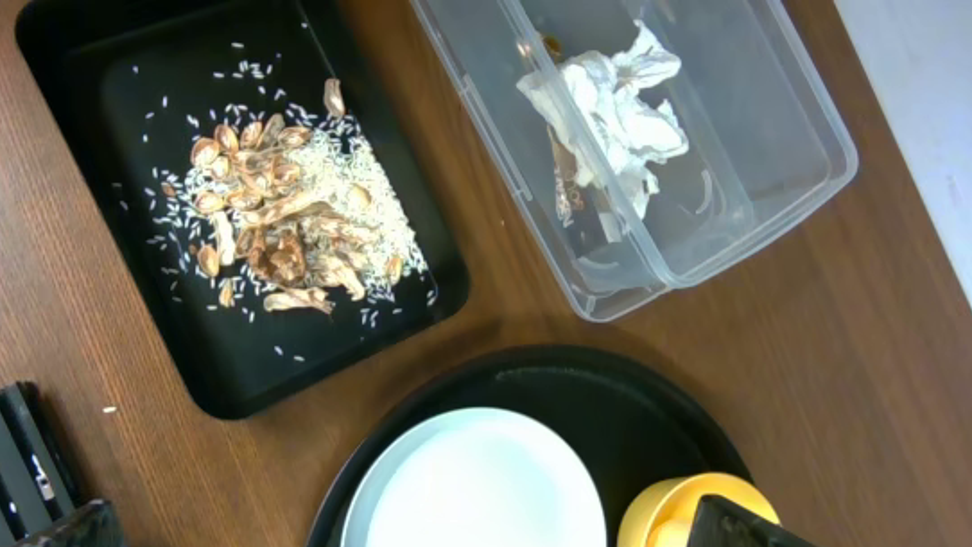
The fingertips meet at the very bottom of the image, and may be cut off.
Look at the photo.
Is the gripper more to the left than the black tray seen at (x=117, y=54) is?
no
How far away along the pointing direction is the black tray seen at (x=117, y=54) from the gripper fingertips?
33.9 cm
